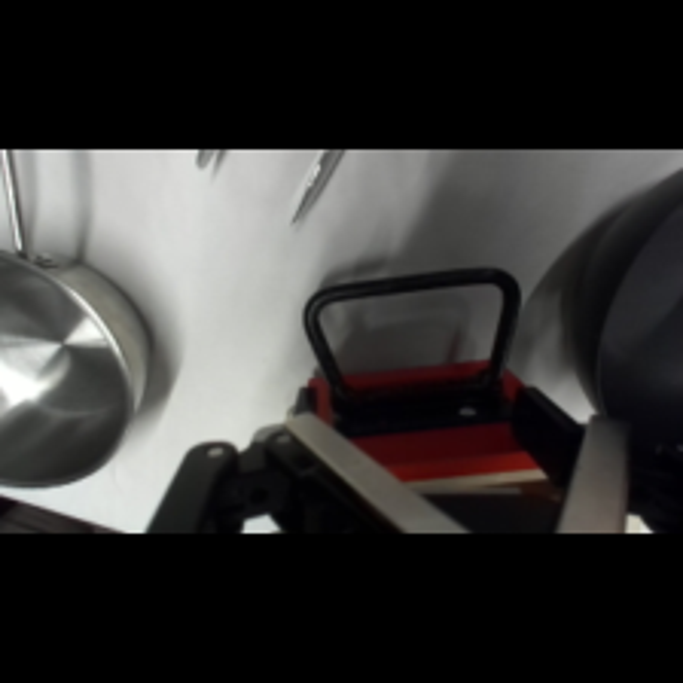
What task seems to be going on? The gripper seems to be reaching toward a red object with a black handle, though the exact task isn't clear.
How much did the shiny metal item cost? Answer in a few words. Can't tell from the photo.
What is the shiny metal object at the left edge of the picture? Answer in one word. Pot
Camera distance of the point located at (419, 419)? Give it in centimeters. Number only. 16.8
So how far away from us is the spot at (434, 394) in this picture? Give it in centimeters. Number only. 17.2
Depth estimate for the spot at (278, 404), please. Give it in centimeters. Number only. 24.0
